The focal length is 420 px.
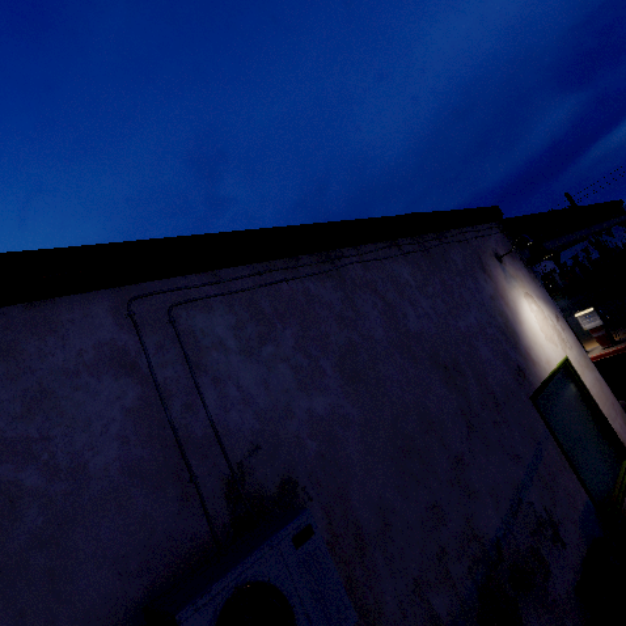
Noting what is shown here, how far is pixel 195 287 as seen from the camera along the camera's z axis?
2.81m

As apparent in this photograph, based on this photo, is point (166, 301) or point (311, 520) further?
point (166, 301)

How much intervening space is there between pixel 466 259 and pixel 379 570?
4119mm

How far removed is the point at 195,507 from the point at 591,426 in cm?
575

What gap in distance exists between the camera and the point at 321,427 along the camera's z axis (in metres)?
3.03

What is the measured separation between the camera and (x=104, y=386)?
2201 mm

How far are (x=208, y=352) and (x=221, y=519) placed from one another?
0.95 m

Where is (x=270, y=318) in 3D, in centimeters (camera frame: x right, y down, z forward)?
(-33, 4, 314)

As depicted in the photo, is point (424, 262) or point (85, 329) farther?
point (424, 262)

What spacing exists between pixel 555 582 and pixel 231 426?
11.0ft

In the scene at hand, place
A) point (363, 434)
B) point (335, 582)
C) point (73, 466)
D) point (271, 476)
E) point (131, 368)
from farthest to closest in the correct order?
1. point (363, 434)
2. point (271, 476)
3. point (131, 368)
4. point (335, 582)
5. point (73, 466)

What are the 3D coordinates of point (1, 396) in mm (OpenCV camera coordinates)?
(-1460, 389, 1895)

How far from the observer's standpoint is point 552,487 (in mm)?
4621

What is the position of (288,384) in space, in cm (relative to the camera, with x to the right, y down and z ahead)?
(-18, 50, 300)

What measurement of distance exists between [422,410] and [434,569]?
1.16 metres

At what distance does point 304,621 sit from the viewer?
6.49 feet

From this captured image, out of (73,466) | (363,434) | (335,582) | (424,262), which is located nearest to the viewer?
(73,466)

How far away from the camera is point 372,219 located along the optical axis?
4.54 metres

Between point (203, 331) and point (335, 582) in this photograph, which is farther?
point (203, 331)

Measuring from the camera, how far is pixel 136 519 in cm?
207

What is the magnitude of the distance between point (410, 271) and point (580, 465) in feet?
10.2

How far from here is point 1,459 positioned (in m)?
1.81

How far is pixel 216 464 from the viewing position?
2.44 meters
